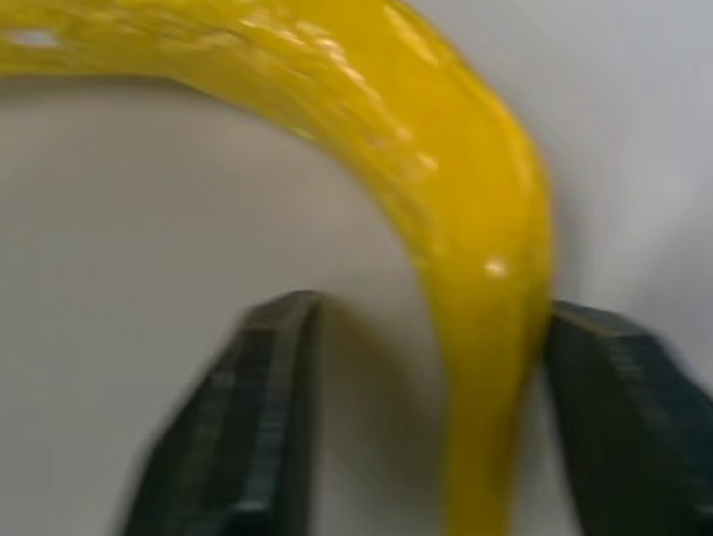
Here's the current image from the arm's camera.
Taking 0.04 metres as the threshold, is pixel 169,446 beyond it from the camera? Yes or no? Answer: yes
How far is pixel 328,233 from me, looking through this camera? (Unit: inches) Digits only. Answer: 4.3
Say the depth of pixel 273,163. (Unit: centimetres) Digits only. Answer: 11.1
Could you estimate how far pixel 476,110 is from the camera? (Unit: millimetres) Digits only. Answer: 90
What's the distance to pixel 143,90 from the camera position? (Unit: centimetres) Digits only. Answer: 11.2
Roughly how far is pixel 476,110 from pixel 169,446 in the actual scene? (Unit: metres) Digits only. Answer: 0.055
